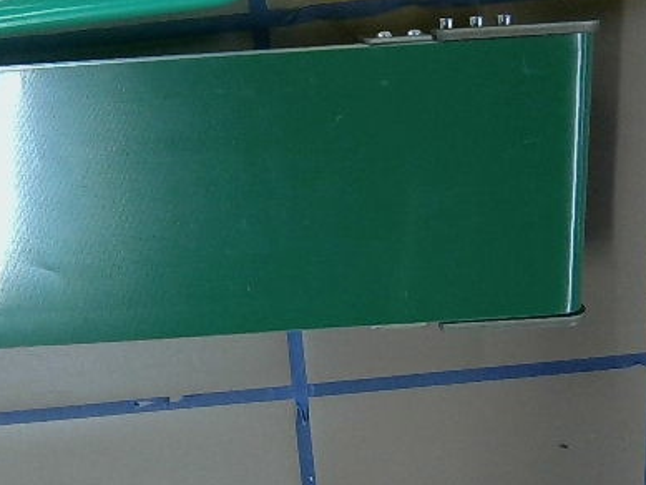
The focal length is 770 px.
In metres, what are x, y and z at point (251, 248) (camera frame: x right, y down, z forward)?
(-0.038, 0.003, 0.410)

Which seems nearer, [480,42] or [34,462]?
[480,42]

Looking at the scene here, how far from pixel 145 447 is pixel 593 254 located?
0.323 meters

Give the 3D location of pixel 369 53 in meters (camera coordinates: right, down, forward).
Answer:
(0.023, -0.093, 0.382)

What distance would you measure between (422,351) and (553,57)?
21.0cm

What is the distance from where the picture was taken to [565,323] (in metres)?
0.423

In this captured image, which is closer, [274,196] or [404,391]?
[274,196]

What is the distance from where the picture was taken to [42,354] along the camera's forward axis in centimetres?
50.5

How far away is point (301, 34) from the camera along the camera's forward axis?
17.53 inches

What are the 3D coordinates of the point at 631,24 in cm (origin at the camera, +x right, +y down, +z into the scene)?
(17.7, -12.5, 44.6)

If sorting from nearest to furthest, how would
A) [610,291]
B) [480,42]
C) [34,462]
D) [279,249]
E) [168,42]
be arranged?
[480,42], [279,249], [168,42], [610,291], [34,462]

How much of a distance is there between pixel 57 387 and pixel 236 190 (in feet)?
0.696

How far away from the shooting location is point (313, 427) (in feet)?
1.719

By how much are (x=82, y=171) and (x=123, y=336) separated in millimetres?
93

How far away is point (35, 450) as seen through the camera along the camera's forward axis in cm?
52.7

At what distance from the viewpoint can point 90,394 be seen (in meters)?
0.514

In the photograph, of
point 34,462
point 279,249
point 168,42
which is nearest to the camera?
point 279,249

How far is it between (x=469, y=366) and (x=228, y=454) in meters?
0.175

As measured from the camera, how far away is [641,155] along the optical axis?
47.0 centimetres

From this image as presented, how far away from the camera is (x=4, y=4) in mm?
431

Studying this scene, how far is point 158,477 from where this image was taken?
0.535m

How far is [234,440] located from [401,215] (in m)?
0.217

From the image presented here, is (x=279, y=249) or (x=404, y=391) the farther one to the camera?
(x=404, y=391)
